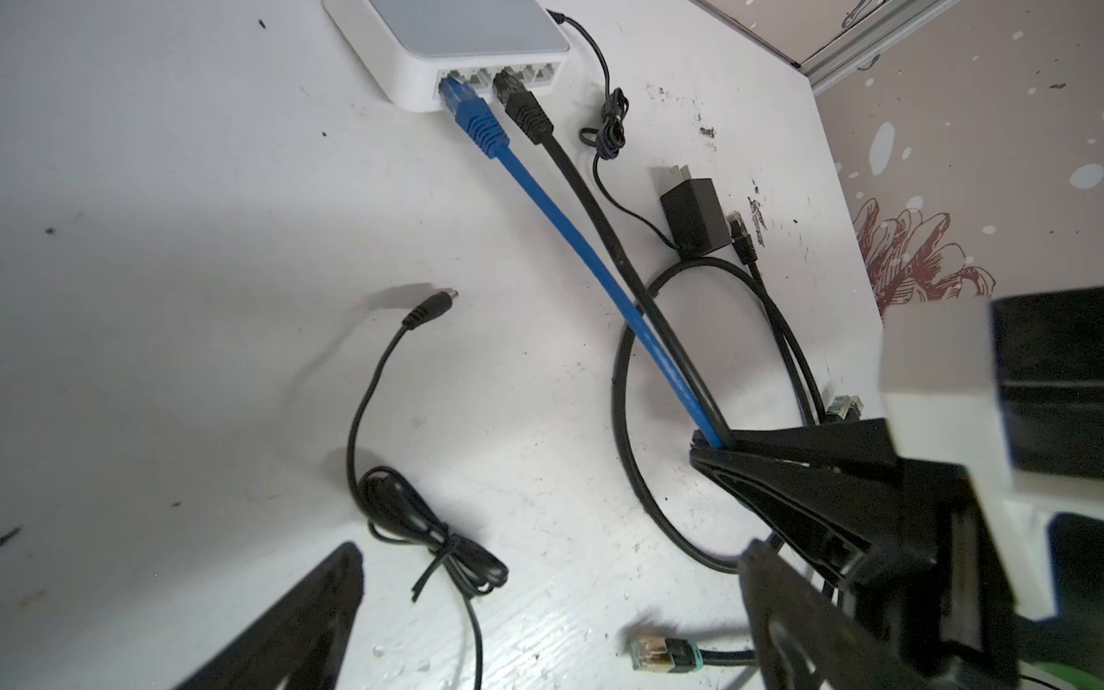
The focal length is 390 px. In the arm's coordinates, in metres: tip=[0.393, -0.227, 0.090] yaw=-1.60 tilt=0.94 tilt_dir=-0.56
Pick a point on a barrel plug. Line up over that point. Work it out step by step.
Barrel plug: pixel (430, 308)
Where the gripper would land: (450, 530)
Offset right in the image ≈ -0.013 m
Offset up in the image ≈ 0.079 m
Image right, in the arm's axes = (cos(yaw), sin(yaw)) = (cos(-1.60), sin(-1.60)) = (-0.029, -1.000)
Image up, in the arm's axes = (-sin(yaw), cos(yaw)) = (1.000, -0.029)
Move = offset right · image right + offset up · image up = -0.013 · (-0.029, -1.000) + 0.079 · (1.000, -0.029) = (0.079, 0.011) m
Target = tip + move = (0.393, -0.227) + (0.079, 0.011) = (0.472, -0.216) m
Distance to move = √(0.079² + 0.011²) = 0.080 m
Lined up before moving (within 0.02 m)? 0.080 ≥ 0.02, so no
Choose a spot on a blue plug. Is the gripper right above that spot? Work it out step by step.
Blue plug: pixel (472, 119)
Where the gripper would land: (450, 530)
Offset right in the image ≈ -0.009 m (measured in the arm's xy plane; from this camera angle, the point appears right of the landing spot)
Offset up in the image ≈ 0.157 m
Image right, in the arm's axes = (cos(yaw), sin(yaw)) = (cos(-1.60), sin(-1.60)) = (-0.029, -1.000)
Image up, in the arm's axes = (-sin(yaw), cos(yaw)) = (1.000, -0.029)
Move = offset right · image right + offset up · image up = -0.009 · (-0.029, -1.000) + 0.157 · (1.000, -0.029) = (0.157, 0.004) m
Target = tip + move = (0.393, -0.227) + (0.157, 0.004) = (0.550, -0.223) m
Distance to move = √(0.157² + 0.004²) = 0.157 m
Lined up (within 0.02 m)? 0.157 ≥ 0.02, so no
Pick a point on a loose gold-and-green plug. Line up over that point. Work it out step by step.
Loose gold-and-green plug: pixel (657, 654)
Where the gripper would land: (450, 530)
Offset right in the image ≈ 0.112 m
Offset up in the image ≈ -0.061 m
Image right, in the arm's axes = (cos(yaw), sin(yaw)) = (cos(-1.60), sin(-1.60)) = (-0.029, -1.000)
Image up, in the arm's axes = (-sin(yaw), cos(yaw)) = (1.000, -0.029)
Move = offset right · image right + offset up · image up = 0.112 · (-0.029, -1.000) + (-0.061) · (1.000, -0.029) = (-0.064, -0.110) m
Target = tip + move = (0.393, -0.227) + (-0.064, -0.110) = (0.329, -0.337) m
Distance to move = √((-0.064)² + (-0.110)²) = 0.127 m
Lined up before moving (within 0.02 m)? 0.127 ≥ 0.02, so no
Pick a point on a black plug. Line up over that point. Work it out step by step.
Black plug: pixel (525, 114)
Where the gripper would land: (450, 530)
Offset right in the image ≈ 0.015 m
Offset up in the image ≈ 0.168 m
Image right, in the arm's axes = (cos(yaw), sin(yaw)) = (cos(-1.60), sin(-1.60)) = (-0.029, -1.000)
Image up, in the arm's axes = (-sin(yaw), cos(yaw)) = (1.000, -0.029)
Move = offset right · image right + offset up · image up = 0.015 · (-0.029, -1.000) + 0.168 · (1.000, -0.029) = (0.168, -0.020) m
Target = tip + move = (0.393, -0.227) + (0.168, -0.020) = (0.561, -0.247) m
Distance to move = √(0.168² + (-0.020)²) = 0.169 m
Lined up before moving (within 0.02 m)? 0.169 ≥ 0.02, so no
